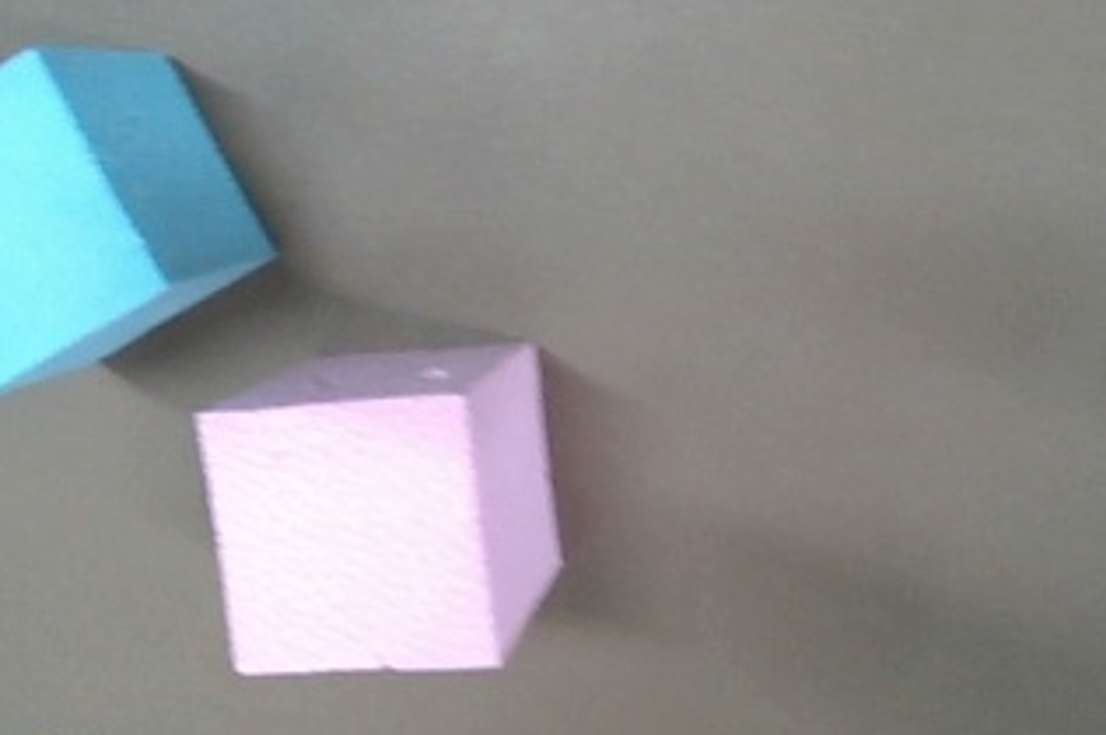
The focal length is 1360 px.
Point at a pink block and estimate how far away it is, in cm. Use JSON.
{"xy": [386, 530], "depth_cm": 28.9}
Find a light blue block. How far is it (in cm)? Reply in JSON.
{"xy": [57, 211], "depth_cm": 29.2}
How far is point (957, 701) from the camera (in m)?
0.335
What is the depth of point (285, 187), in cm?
34.5
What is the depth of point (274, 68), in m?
0.341
